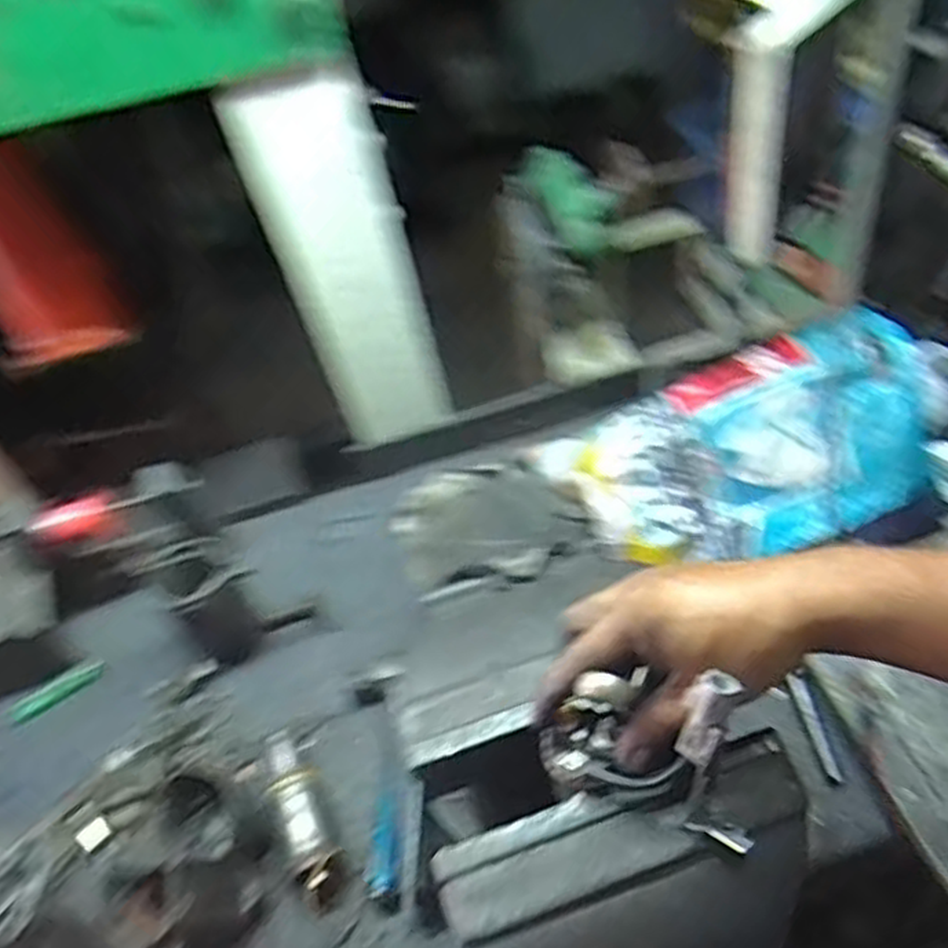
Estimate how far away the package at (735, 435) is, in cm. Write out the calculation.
Opposite edges: (558, 488), (926, 356)
Real size ≈ 37.4 cm
Apparent size = sqrt((926 - 558)^2 + (488 - 356)^2) = 391 px
Focal length ≈ 860 px
Distance from the camera = focal length * real size / apparent size = 860 * 37.4 / 391 = 82.3 cm
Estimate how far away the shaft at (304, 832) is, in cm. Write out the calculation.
Opposite edges: (271, 735), (331, 908)
Real size ≈ 15.7 cm
Apparent size = sqrt((331 - 271)^2 + (908 - 735)^2) = 183 px
Distance from the camera = focal length * real size / apparent size = 860 * 15.7 / 183 = 73.8 cm
